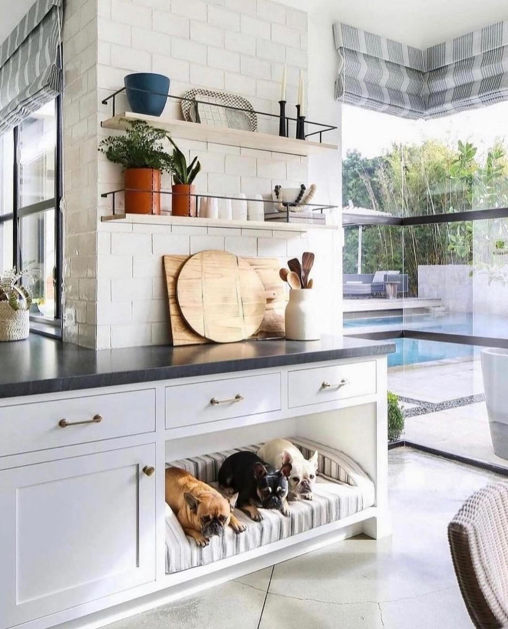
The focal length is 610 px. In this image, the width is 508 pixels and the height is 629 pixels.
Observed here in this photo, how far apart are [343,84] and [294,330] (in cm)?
150

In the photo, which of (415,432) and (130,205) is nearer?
(130,205)

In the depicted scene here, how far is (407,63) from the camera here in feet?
12.2

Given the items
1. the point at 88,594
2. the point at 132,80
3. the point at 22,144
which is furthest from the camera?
the point at 22,144

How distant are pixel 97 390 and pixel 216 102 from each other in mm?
1592

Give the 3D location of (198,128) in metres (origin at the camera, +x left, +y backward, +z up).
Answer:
(0.24, -2.62, 0.80)

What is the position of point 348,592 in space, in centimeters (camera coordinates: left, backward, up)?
(-36, -230, -105)

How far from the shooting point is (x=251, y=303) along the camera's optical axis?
295 cm

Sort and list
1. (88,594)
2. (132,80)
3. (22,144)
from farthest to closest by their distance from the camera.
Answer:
(22,144) > (132,80) > (88,594)

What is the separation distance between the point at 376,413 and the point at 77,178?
1720mm

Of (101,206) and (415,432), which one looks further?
(415,432)

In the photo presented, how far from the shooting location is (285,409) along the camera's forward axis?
2.45m

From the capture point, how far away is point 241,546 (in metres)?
2.35

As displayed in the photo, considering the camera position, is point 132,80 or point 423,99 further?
point 423,99

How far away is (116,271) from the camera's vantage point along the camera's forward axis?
8.65 feet

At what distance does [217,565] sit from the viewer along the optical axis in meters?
2.29

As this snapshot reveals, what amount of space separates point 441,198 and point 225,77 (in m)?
1.64

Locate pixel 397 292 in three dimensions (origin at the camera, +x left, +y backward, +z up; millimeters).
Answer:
(-936, -3971, 144)

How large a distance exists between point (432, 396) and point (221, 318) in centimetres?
180

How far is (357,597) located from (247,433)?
3.14 ft

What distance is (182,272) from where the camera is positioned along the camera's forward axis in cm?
276

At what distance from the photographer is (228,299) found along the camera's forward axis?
2.88 metres

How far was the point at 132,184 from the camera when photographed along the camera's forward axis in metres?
2.55
